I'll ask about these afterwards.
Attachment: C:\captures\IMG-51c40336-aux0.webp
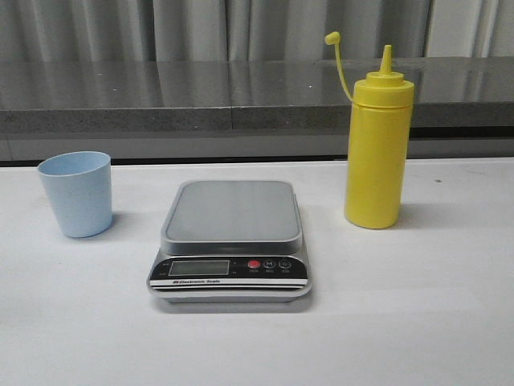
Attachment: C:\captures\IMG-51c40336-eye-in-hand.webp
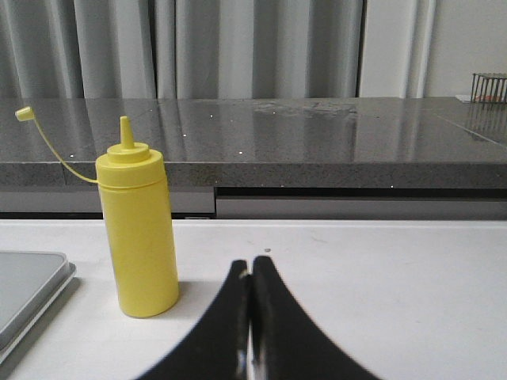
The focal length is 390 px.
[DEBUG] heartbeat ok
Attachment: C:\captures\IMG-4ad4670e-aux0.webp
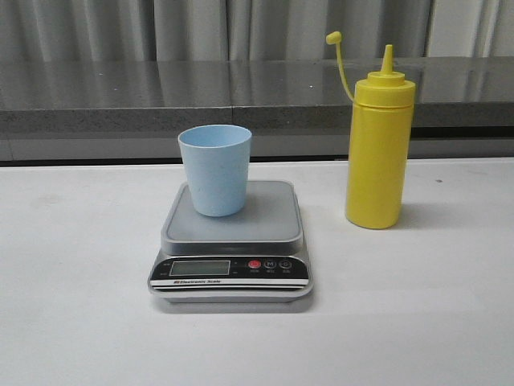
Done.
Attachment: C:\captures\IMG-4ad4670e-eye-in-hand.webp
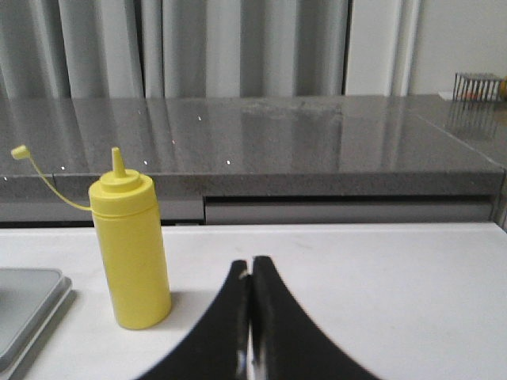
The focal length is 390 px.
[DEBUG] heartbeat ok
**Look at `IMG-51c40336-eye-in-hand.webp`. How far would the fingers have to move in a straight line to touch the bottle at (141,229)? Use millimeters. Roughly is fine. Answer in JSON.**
{"answer_mm": 270}

